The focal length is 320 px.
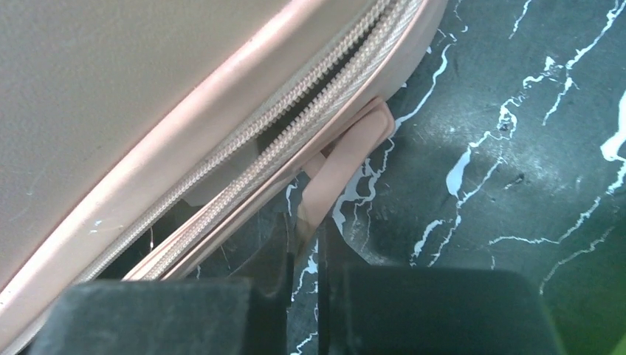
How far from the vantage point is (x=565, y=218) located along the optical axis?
164 millimetres

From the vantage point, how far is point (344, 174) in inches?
5.03

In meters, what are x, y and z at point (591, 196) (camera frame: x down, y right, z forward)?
(0.008, 0.141, 0.160)

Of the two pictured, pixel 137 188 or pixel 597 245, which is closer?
pixel 137 188

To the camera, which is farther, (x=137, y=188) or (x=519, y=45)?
(x=519, y=45)

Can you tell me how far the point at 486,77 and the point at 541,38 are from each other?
0.098ft

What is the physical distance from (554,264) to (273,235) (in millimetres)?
155

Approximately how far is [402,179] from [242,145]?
0.375ft

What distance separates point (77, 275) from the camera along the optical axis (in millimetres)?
130

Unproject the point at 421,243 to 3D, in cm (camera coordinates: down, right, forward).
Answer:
(3.7, 6.5, 19.1)

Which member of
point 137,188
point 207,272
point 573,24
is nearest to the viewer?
point 137,188

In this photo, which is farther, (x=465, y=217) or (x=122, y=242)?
(x=465, y=217)

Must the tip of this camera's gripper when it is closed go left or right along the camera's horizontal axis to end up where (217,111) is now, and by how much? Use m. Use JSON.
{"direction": "left", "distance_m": 0.029}

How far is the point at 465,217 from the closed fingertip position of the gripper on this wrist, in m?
0.094

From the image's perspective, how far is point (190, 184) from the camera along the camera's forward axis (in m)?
0.114

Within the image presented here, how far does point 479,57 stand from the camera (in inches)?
6.79

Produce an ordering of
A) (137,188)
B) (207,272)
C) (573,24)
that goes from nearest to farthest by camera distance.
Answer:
(137,188) < (573,24) < (207,272)

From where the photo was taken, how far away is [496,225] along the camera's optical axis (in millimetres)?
176

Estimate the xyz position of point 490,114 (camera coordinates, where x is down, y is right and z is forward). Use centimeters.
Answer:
(-3.6, 9.6, 17.3)

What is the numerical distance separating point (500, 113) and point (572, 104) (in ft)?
0.105

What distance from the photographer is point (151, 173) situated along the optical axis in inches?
4.28

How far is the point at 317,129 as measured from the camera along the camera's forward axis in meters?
0.110

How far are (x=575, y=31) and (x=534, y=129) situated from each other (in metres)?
0.050

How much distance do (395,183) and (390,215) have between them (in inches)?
0.80

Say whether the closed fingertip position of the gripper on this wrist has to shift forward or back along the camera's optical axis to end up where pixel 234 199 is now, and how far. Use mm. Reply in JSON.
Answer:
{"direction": "back", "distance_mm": 33}

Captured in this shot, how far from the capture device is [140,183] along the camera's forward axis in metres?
0.110

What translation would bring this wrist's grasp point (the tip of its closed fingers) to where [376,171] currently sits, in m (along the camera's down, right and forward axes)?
(-0.025, 0.040, 0.048)
